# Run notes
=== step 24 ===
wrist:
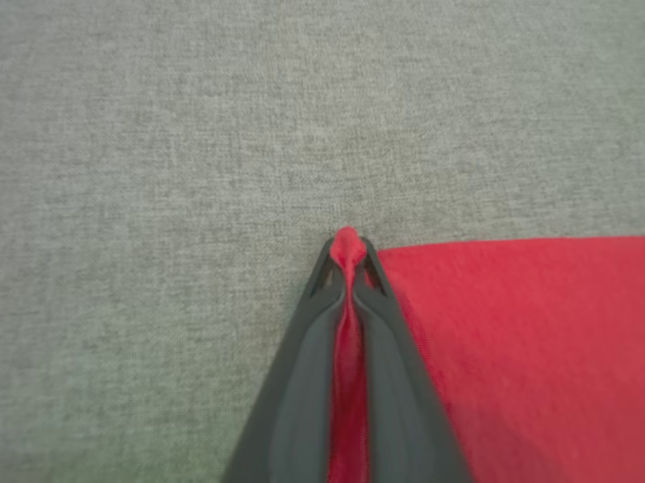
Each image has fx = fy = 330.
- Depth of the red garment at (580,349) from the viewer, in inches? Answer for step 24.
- About 3.4 inches.
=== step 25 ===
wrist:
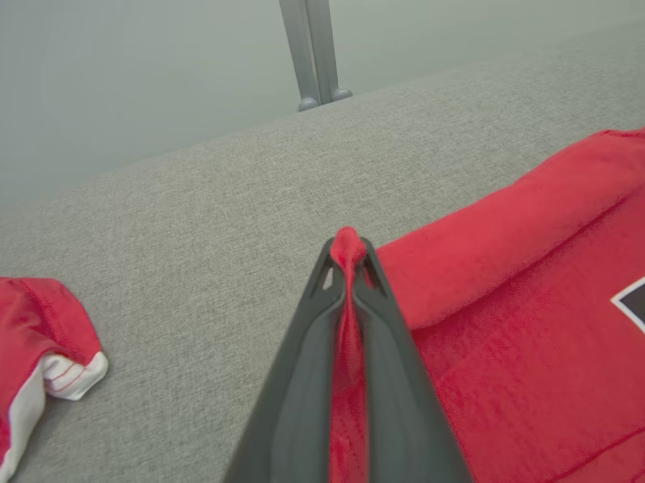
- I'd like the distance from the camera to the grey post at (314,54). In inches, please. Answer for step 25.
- Estimated at 21.7 inches.
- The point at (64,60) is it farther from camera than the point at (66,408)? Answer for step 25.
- Yes
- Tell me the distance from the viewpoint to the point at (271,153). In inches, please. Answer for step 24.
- 3.9 inches, roughly.
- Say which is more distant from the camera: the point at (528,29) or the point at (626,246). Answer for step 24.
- The point at (528,29) is deeper.
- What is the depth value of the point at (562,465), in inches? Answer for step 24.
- I'd estimate 3.1 inches.
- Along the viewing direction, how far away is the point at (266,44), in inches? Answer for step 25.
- 20.3 inches or so.
